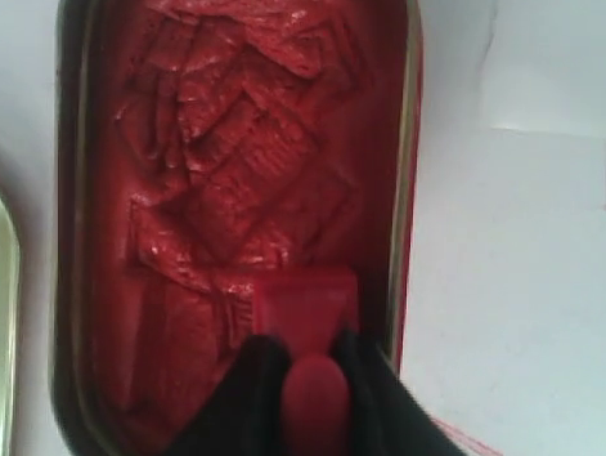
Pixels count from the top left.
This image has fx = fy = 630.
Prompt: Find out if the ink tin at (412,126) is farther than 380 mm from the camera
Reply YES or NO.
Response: NO

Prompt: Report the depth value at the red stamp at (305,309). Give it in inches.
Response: It's roughly 4.6 in from the lens.

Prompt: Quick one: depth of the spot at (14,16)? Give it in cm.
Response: Close to 16.4 cm.

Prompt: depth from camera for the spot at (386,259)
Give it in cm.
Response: The spot at (386,259) sits about 16.5 cm away.

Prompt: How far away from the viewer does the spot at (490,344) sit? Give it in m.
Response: The spot at (490,344) sits about 0.186 m away.

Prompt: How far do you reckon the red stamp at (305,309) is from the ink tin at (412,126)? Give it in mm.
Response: That's roughly 65 mm.

